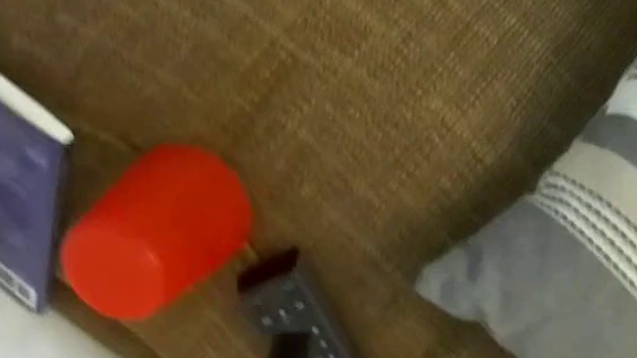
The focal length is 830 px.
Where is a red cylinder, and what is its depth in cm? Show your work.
Location: (161, 229)
Opposite edges: (88, 305), (227, 166)
Apparent size = √((227 - 88)² + (305 - 166)²) = 197 px
Actual size ≈ 10.5 cm
Depth = focal length × actual size / apparent size = 830 × 10.5 / 197 = 44.2 cm
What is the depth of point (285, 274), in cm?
45.8
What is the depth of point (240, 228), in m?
0.463
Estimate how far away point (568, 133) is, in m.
0.506
